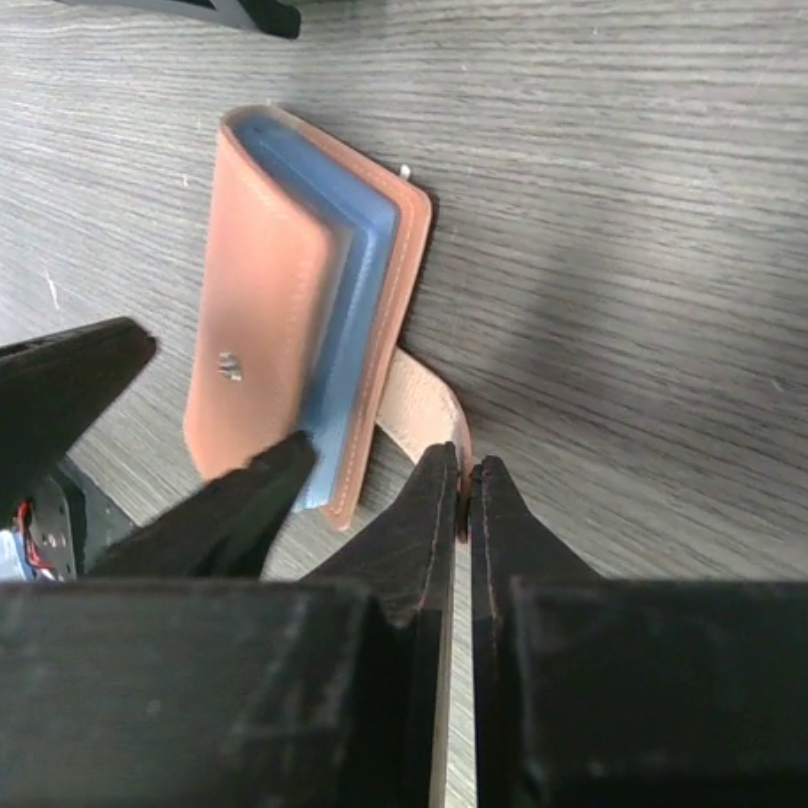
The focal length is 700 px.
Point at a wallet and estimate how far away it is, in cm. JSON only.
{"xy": [316, 231], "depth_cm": 14.8}
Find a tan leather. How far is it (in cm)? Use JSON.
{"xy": [271, 254], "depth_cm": 16.0}
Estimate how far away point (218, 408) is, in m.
0.197
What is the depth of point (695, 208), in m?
0.123
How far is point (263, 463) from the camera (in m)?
0.163
